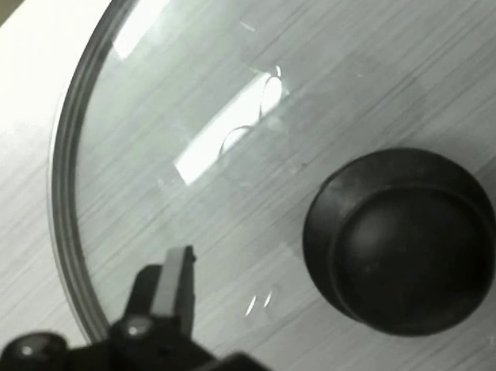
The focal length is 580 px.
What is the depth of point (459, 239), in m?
0.16
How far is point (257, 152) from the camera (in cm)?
21.6
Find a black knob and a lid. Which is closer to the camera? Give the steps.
Black knob: pixel (400, 226), depth ≈ 16.4 cm
Lid: pixel (481, 44), depth ≈ 19.9 cm
Depths: 16.4 < 19.9
Answer: black knob
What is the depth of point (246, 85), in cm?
21.0
